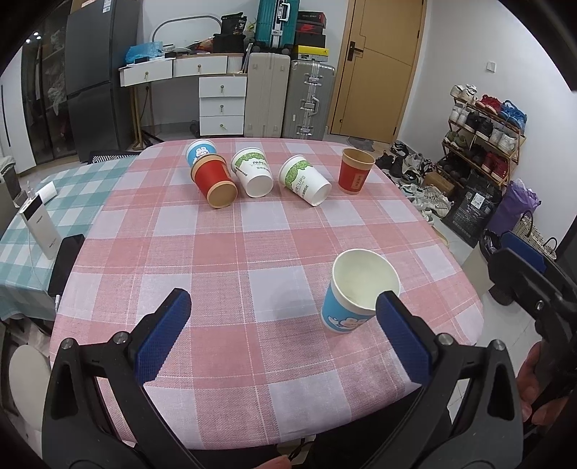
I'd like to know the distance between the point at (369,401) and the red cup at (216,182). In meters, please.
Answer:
0.375
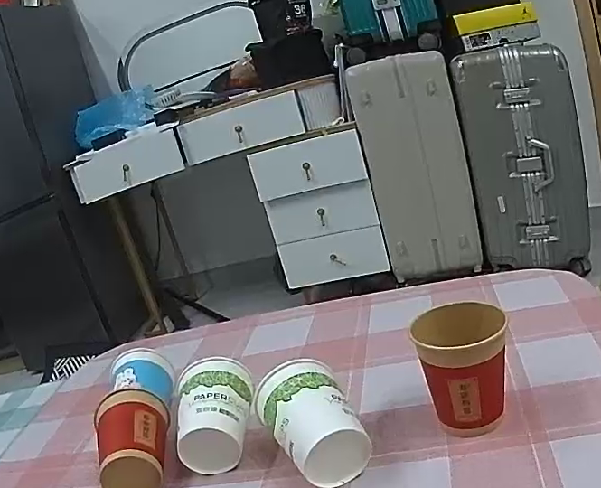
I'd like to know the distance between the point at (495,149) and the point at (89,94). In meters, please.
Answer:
1.609
